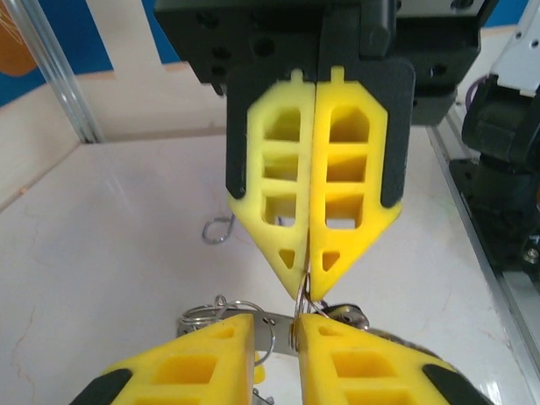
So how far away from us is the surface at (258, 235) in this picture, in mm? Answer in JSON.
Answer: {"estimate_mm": 101}
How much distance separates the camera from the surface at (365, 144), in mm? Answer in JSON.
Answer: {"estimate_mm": 93}
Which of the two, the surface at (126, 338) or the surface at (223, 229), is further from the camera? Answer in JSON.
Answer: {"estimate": "surface at (223, 229)"}
